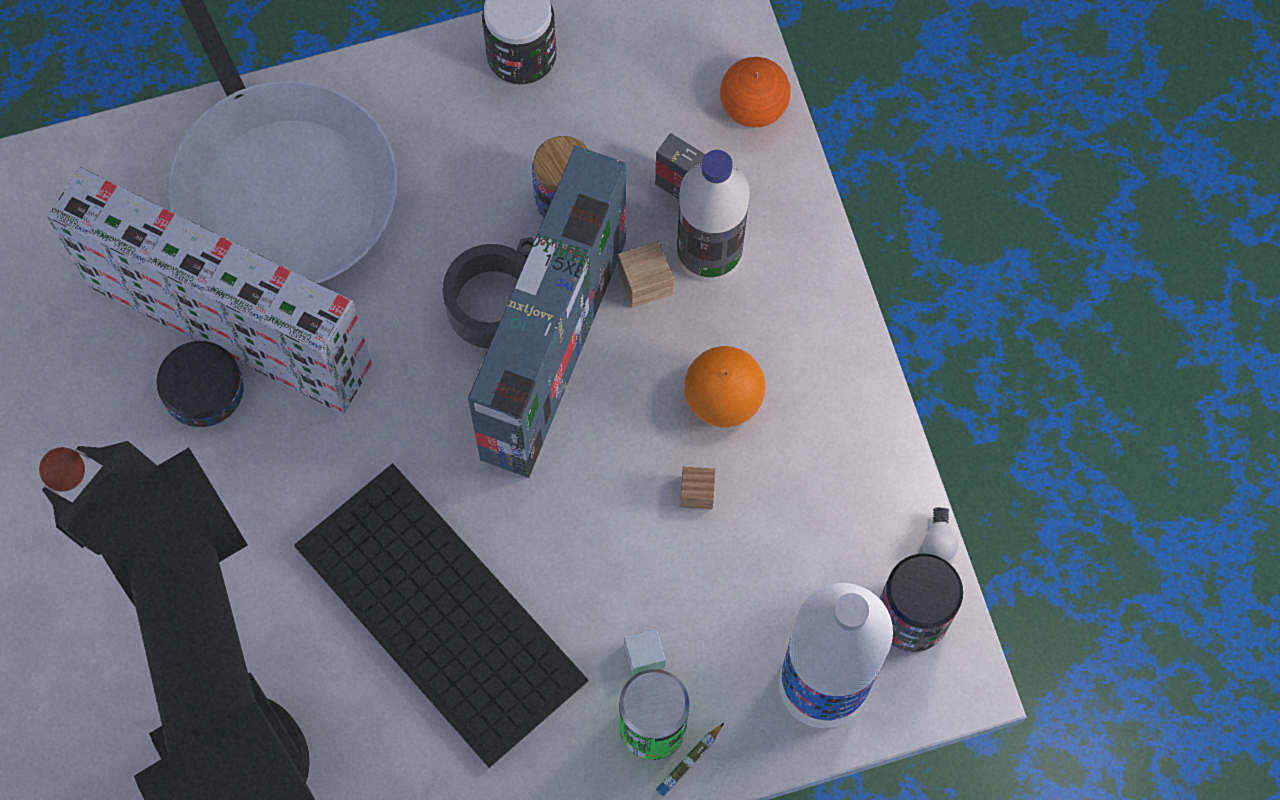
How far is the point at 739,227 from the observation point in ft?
7.643

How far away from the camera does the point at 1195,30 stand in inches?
128.91

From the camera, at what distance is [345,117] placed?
2472mm

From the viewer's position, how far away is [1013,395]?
121.86 inches

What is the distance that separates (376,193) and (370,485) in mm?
327

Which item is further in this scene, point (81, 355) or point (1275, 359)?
point (1275, 359)

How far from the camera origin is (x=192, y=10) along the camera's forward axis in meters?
2.470

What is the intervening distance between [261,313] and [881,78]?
1293mm

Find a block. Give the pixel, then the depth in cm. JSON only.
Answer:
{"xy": [697, 487], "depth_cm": 233.1}

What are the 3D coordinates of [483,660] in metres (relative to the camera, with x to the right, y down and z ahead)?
(-0.155, 0.258, 2.292)

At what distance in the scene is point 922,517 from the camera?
7.733ft

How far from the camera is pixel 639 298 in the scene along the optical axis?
241.0 centimetres

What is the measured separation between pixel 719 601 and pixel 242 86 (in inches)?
29.48

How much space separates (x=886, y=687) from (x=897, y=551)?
0.462 ft

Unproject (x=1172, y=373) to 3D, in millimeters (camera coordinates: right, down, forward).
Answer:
(715, -36, 3107)

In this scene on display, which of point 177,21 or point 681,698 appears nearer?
point 681,698

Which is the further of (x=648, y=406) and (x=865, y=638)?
(x=648, y=406)

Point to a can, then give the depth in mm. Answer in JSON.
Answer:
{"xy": [653, 714], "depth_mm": 2166}

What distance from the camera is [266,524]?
2351mm
